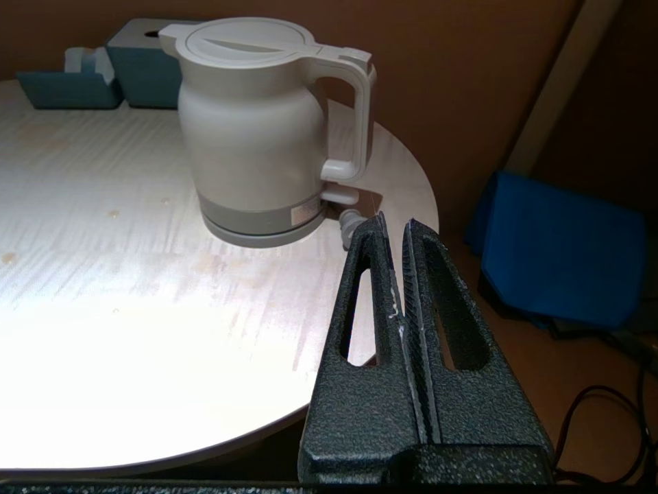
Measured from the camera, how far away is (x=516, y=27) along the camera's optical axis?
0.675 meters

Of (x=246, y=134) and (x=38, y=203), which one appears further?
(x=38, y=203)

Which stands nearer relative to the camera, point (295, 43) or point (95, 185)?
point (295, 43)

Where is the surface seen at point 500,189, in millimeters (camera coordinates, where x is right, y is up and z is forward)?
(294, 100, 743)

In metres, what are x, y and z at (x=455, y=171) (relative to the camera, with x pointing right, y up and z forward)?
(0.258, 0.154, 0.891)

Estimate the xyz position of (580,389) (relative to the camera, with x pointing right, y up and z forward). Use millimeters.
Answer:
(385, -218, 647)

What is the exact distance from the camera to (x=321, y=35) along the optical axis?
2.275ft

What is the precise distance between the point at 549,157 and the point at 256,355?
0.709 m

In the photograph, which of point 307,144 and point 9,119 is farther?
point 9,119

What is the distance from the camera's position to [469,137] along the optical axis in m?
0.831

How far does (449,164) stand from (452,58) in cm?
22.1

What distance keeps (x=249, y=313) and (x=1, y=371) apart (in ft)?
0.636

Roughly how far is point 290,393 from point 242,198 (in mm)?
180

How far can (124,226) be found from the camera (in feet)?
1.584

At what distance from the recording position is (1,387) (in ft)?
1.173

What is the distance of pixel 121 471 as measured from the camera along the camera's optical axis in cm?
31.6

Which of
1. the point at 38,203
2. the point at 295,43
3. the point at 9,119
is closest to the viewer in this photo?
the point at 295,43

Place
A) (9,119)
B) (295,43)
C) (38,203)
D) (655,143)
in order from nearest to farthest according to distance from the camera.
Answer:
(295,43)
(38,203)
(9,119)
(655,143)

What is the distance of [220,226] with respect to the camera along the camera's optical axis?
1.490 feet

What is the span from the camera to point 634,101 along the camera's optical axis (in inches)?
27.24

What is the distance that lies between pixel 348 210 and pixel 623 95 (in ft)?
1.834

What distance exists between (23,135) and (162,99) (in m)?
0.175

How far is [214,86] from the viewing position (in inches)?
13.98
